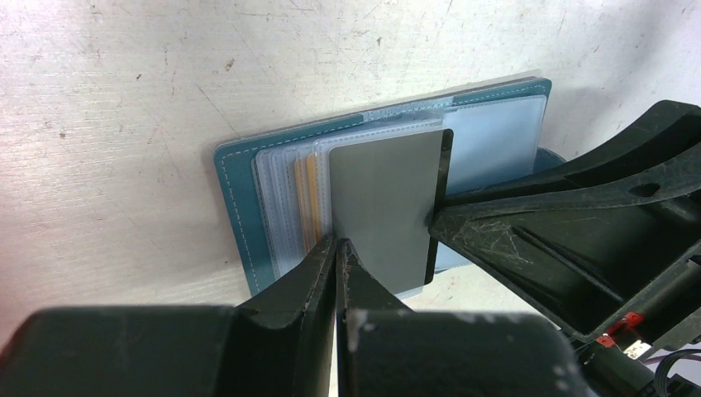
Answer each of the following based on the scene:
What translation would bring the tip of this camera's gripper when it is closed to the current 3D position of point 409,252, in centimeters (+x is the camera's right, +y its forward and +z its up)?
(3.5, 2.4, -0.7)

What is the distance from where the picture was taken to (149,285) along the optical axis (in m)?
0.138

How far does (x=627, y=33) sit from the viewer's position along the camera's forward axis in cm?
19.2

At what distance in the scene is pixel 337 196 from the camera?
145 mm

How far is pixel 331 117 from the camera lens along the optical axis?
13.8cm

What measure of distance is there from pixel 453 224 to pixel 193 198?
10.6 centimetres

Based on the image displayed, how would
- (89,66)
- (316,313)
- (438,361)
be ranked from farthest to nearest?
(89,66), (316,313), (438,361)

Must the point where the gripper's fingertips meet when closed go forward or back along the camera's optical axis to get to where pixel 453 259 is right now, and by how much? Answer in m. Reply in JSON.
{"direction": "forward", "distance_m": 0.041}

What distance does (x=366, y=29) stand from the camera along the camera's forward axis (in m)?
0.128

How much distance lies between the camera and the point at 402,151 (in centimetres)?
14.7

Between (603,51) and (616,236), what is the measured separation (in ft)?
0.360

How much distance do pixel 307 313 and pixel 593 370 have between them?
1.533 feet

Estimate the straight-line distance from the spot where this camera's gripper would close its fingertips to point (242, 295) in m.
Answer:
0.051

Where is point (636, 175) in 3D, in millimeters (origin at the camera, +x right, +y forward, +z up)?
(113, 138, 11)

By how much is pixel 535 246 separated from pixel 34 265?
18.6cm

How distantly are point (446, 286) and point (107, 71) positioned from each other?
0.208 m

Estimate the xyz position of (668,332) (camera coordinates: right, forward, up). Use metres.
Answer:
(0.125, 0.138, -0.050)

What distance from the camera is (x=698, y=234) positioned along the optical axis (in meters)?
0.127

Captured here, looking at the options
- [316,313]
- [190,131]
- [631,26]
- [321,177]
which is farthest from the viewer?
[631,26]

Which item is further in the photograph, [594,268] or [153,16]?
[594,268]

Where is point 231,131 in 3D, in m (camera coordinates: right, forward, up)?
(-0.041, 0.124, 0.025)

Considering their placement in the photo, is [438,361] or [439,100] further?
[439,100]

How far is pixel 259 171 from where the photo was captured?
0.131 meters

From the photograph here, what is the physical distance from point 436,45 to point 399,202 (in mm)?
66

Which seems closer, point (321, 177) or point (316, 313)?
point (316, 313)

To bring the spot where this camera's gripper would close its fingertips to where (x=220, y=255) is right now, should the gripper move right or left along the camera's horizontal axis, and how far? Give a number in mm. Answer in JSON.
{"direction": "left", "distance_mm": 47}

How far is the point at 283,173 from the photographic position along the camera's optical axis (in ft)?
0.443
